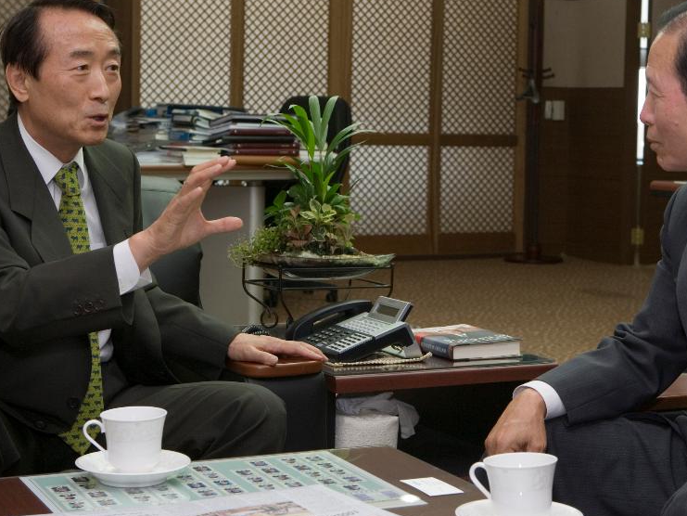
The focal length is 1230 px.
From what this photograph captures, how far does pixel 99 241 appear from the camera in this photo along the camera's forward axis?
2742 mm

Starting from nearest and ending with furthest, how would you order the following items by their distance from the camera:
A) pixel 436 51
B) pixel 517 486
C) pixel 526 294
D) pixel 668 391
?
pixel 517 486, pixel 668 391, pixel 526 294, pixel 436 51

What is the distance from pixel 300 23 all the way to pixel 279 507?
7299mm

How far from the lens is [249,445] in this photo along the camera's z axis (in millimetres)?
2533

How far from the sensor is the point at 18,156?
8.50 feet

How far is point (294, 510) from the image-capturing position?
5.39 feet

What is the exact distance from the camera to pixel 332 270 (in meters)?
3.27

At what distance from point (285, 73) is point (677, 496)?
22.7 ft

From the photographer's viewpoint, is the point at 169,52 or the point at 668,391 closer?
the point at 668,391

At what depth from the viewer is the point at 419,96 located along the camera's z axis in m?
9.10

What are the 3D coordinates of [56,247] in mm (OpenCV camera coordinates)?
(-588, -23, 2553)

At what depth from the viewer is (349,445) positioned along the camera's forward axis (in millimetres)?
2821

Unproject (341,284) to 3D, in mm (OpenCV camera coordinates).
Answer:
(-5, 76, 3582)

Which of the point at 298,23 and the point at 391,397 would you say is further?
the point at 298,23

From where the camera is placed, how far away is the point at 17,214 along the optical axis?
254 cm

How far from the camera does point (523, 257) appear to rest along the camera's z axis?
9.32 meters

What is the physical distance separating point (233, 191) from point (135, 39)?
308 centimetres

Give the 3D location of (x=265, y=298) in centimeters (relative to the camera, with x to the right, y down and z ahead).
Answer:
(-42, 22, 675)

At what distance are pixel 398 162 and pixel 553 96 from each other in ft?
4.73

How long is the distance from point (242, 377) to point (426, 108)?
6618 mm

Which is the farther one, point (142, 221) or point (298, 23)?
point (298, 23)

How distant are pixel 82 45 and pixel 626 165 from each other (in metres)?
6.91

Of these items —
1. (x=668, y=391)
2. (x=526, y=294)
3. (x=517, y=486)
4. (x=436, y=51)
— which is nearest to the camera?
(x=517, y=486)
